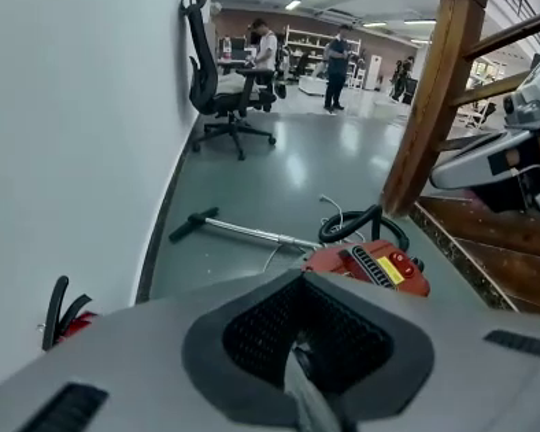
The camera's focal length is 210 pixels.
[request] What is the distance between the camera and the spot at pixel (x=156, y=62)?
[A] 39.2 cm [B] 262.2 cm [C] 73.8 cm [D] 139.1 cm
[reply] C
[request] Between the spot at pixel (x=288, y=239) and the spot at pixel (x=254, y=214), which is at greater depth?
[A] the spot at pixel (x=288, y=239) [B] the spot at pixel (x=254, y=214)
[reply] B
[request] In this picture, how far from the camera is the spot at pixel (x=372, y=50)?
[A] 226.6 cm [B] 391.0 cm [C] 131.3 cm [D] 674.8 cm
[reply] B
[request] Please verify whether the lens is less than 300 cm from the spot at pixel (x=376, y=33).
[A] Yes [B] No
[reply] B
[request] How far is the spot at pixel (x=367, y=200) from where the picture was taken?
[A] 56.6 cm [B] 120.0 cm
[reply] B
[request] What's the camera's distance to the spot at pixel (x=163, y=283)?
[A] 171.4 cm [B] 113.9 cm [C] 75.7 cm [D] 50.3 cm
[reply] C
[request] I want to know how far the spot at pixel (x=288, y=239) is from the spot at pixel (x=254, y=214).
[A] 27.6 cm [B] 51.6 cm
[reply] A
